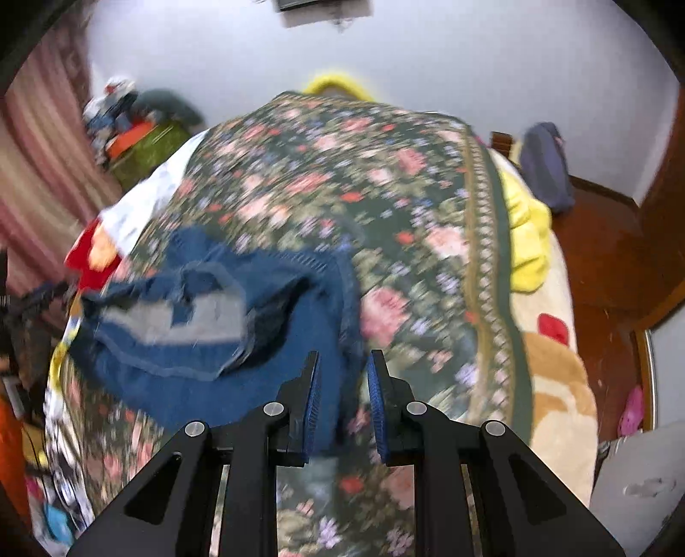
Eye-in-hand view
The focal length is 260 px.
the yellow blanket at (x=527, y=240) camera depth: 29.1 cm
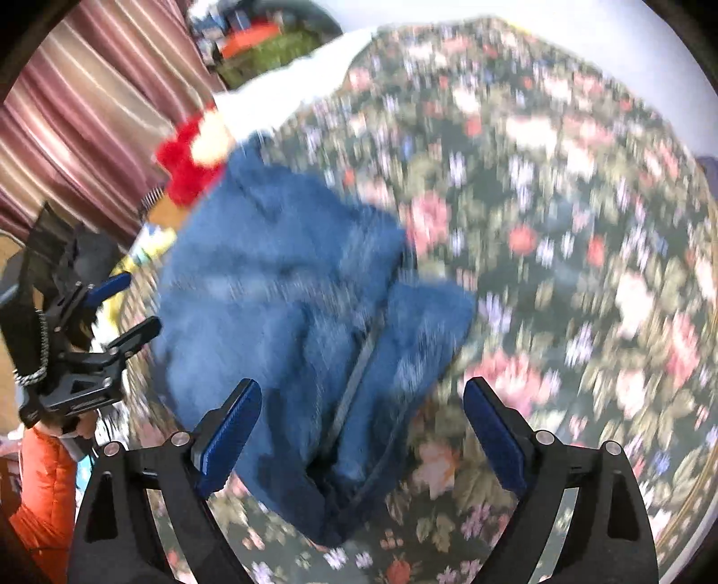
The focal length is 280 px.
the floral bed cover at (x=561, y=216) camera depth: 15.0 cm
